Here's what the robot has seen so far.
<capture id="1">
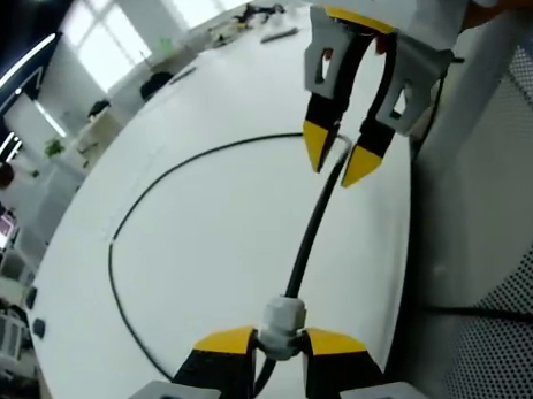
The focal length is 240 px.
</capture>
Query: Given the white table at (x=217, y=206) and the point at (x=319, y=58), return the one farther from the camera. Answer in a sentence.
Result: The white table at (x=217, y=206) sits farther back.
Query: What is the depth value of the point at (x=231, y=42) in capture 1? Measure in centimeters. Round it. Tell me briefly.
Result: 120 centimetres, roughly.
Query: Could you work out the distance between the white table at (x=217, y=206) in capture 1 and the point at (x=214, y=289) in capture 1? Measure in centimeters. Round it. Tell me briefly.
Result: Just about 13 centimetres.
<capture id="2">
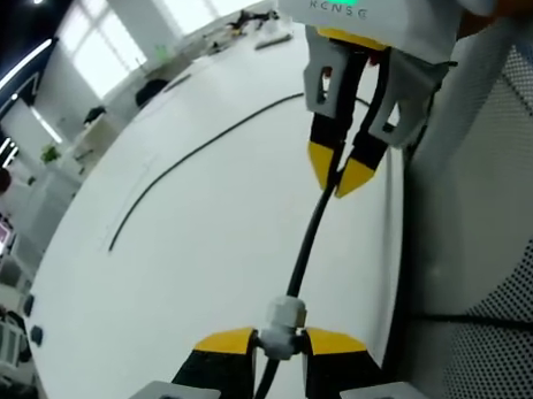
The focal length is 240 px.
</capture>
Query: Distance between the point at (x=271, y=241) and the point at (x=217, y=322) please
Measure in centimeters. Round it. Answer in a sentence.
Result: My estimate is 11 centimetres.
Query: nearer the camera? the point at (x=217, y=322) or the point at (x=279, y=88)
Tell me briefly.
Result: Closer: the point at (x=217, y=322)
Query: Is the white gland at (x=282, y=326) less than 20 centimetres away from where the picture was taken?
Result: Yes
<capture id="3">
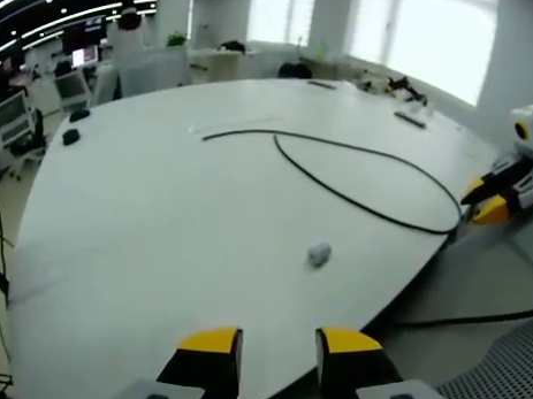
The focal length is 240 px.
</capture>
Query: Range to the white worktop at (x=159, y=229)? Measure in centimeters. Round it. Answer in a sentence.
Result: The depth is 33 centimetres.
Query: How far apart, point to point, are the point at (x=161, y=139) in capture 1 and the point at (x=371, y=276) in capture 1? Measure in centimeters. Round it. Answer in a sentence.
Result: It's about 63 centimetres.
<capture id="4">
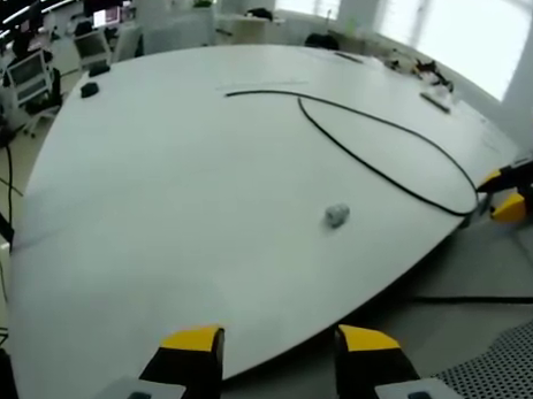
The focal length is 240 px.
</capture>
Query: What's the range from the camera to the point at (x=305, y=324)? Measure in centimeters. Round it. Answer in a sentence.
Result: I'd say 21 centimetres.
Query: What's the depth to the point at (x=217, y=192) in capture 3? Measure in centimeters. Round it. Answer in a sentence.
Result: It's roughly 40 centimetres from the lens.
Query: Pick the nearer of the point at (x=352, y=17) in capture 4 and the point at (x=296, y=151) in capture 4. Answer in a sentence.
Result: It's the point at (x=296, y=151) in capture 4.
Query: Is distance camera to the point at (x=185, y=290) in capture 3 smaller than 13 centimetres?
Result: No
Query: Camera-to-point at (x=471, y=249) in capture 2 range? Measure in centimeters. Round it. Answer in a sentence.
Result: The camera is 13 centimetres from the point at (x=471, y=249) in capture 2.
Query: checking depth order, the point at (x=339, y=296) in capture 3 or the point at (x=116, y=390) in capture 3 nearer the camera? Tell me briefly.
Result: The point at (x=116, y=390) in capture 3, I think.
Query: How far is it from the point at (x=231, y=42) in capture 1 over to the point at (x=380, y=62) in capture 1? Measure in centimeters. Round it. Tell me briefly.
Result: Around 108 centimetres.
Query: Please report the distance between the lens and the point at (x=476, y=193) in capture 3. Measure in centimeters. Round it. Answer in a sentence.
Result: The camera is 24 centimetres from the point at (x=476, y=193) in capture 3.
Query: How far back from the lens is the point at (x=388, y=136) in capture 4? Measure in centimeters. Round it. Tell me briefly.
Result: 50 centimetres.
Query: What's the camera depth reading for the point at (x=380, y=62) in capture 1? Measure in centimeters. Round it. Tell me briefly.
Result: 44 centimetres from the camera.
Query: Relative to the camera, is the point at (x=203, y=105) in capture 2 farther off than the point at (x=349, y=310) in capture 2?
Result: Yes
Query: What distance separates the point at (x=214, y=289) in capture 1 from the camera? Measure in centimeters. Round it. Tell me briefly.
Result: Maybe 27 centimetres.
